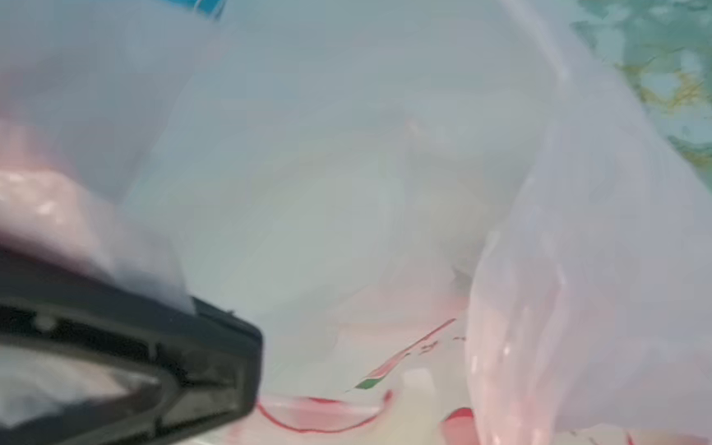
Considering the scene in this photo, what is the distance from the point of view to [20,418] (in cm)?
10.9

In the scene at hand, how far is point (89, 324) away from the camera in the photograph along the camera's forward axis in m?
0.10

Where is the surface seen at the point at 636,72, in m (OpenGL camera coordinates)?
(0.250, 0.125, -0.458)

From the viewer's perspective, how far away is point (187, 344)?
0.10 m

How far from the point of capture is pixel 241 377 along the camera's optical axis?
4.41 inches

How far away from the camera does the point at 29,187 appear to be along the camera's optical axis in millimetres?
98

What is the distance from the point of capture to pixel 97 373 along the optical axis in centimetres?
11.0

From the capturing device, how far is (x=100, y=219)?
0.10 metres

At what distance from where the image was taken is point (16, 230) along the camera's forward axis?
98mm

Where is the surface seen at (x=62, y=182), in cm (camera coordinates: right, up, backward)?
(-4.4, 0.5, -10.0)

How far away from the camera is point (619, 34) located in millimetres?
474
